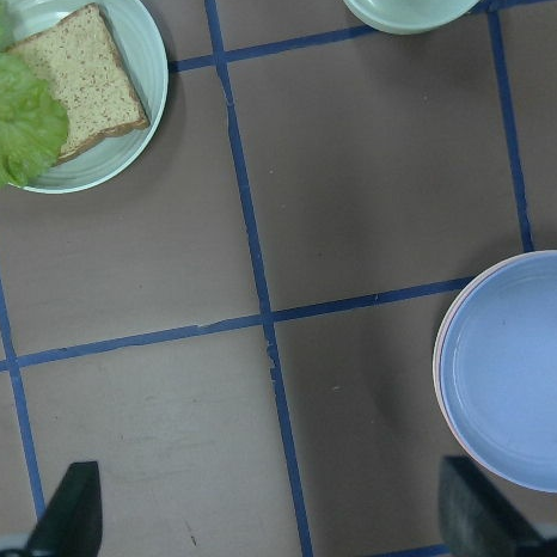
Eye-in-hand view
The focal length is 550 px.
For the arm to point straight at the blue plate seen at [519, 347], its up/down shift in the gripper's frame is 4.8 cm down.
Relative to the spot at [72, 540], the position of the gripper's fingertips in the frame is higher.
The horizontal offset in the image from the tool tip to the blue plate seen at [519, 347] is 25.1 cm right.
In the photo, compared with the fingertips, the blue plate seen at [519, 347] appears higher.
